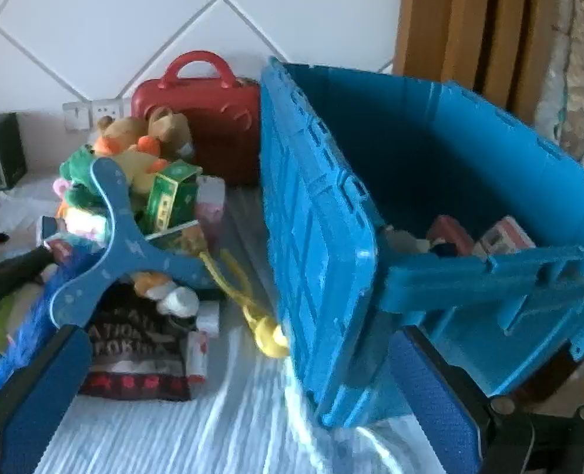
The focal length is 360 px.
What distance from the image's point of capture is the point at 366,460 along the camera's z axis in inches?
14.12

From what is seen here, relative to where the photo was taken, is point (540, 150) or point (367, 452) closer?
point (367, 452)

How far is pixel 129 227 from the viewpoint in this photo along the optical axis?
464 millimetres

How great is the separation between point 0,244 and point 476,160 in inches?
36.57

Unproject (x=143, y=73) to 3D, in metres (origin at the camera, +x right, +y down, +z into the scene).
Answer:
(-0.347, -0.395, 0.754)

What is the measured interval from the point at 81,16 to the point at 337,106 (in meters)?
0.631

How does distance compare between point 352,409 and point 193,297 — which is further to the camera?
point 193,297

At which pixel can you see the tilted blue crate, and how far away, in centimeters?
(453, 184), 66.5 centimeters

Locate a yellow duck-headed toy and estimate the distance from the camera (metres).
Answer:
(267, 331), 0.461 metres

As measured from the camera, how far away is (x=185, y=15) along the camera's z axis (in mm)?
698

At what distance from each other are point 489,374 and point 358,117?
53.6 centimetres

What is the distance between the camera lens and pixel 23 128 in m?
0.735

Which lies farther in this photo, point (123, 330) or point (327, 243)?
point (123, 330)

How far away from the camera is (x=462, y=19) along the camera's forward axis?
2.249 feet

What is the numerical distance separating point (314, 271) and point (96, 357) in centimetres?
30.8

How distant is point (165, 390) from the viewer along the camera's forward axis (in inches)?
14.83

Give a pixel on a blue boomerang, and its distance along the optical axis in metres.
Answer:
(113, 256), 0.436 metres

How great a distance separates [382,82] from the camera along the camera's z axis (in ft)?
2.200

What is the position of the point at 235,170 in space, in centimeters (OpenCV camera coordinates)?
(-12.0, -14.5, 76.8)

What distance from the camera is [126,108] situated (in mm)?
785
